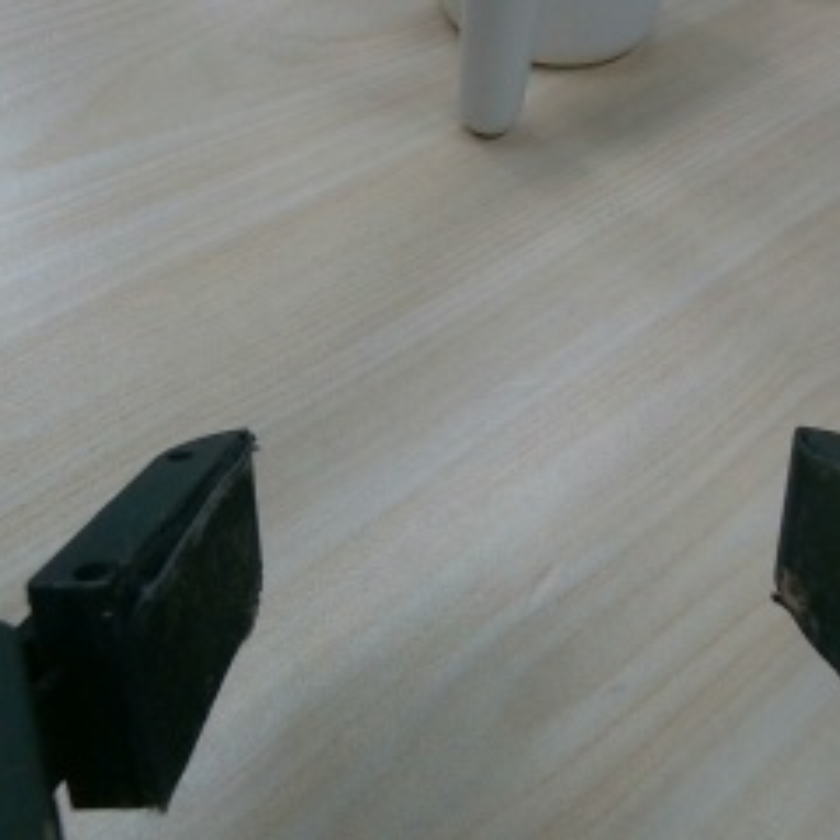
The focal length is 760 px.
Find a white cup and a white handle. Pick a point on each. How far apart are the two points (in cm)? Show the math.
White cup: at (505, 36), depth ≈ 18.6 cm
White handle: at (491, 113), depth ≈ 20.3 cm
Difference in the image plane ≈ 1.3 cm
Depth difference = 20.3 - 18.6 = 1.7 cm
Total distance = sqrt(difference in the image plane^2 + depth difference^2) = sqrt(1.3^2 + 1.7^2) = 2.1 cm
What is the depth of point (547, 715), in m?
0.13
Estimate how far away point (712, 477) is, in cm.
15.5
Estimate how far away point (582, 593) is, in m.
0.14
